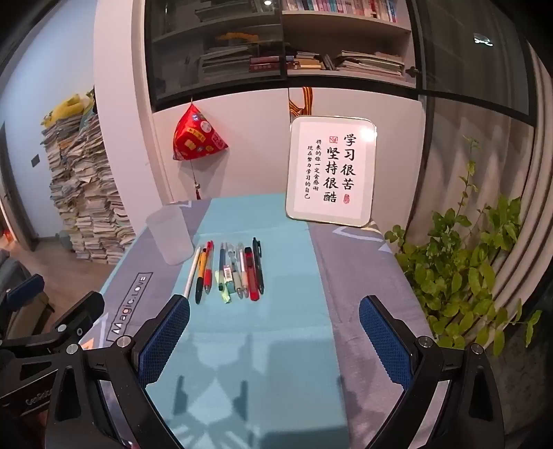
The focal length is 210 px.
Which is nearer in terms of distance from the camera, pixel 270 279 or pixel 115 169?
pixel 270 279

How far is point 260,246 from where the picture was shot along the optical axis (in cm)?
41.8

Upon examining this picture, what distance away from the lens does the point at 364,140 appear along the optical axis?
0.401m

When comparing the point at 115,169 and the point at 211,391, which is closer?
the point at 211,391

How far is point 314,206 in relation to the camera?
1.524 feet

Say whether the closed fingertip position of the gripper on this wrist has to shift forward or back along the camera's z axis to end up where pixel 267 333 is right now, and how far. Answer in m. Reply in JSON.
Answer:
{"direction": "forward", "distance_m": 0.134}

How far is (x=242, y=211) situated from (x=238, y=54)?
600 millimetres

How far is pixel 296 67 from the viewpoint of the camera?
0.589 m

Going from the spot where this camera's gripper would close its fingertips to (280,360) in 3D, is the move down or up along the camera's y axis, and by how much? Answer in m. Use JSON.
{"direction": "down", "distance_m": 0.116}

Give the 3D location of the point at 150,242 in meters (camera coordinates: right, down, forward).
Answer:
(-0.301, 0.017, 0.454)

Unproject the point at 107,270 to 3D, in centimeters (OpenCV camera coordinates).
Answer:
(-116.1, 23.7, 112.7)

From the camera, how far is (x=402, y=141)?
66.3cm

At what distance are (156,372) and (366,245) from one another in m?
0.403

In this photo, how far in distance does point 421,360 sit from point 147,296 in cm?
39.2

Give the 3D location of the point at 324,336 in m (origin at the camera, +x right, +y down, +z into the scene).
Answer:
(0.065, 0.132, 0.253)

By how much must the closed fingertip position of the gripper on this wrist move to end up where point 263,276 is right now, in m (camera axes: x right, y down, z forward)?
(-0.021, 0.031, 0.223)

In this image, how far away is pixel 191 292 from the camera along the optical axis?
1.082 feet

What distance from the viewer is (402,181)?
765 mm

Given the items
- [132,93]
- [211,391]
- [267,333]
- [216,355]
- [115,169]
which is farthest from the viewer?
[115,169]

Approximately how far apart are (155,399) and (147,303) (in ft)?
0.573

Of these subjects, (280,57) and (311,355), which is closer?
(311,355)

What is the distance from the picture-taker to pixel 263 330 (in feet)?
0.882

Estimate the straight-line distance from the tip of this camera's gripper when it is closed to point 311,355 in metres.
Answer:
0.158

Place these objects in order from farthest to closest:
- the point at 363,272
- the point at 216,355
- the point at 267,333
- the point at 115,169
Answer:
the point at 115,169, the point at 363,272, the point at 267,333, the point at 216,355

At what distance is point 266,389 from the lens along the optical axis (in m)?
0.199

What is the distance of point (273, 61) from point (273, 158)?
0.369 metres

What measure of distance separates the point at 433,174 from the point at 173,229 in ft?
3.189
